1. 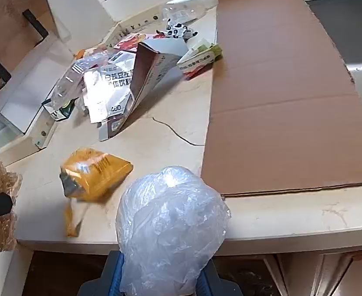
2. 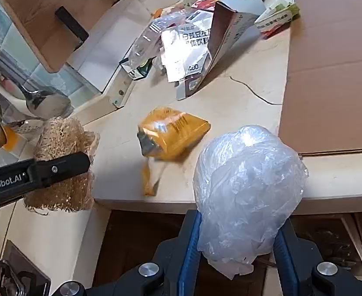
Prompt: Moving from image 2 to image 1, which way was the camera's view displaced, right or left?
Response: right

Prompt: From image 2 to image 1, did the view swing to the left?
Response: no

